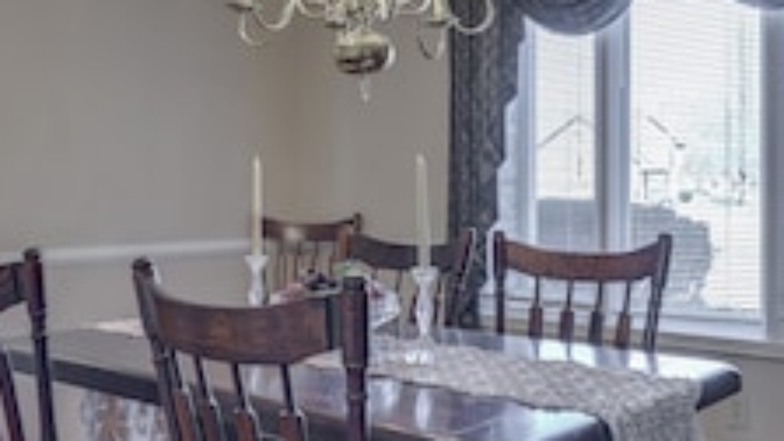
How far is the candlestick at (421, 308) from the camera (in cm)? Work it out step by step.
Edges: (425, 264), (419, 364)
Actual span ≈ 24.6 cm
Span in pixels = √((425 − 419)² + (364 − 264)²) = 100 px
Focal length ≈ 1030 px
Distance from the camera = focal length × actual span ÷ span in pixels = 1030 × 24.6 ÷ 100 = 253.4 cm
